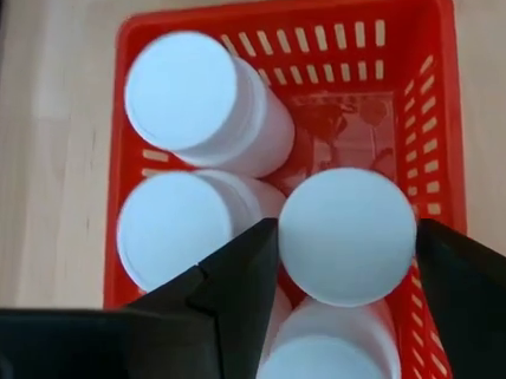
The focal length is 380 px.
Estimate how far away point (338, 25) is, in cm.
13.3
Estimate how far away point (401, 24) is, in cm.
12.9
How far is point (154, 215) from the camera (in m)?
0.106
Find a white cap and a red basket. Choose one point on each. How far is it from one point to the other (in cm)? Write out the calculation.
White cap: at (346, 217), depth ≈ 9.9 cm
Red basket: at (349, 52), depth ≈ 14.6 cm
Difference across the image ≈ 5.8 cm
Depth difference = 14.6 - 9.9 = 4.7 cm
Straight-line distance = √(difference across the image² + depth difference²) = √(5.8² + 4.7²) = 7.5 cm
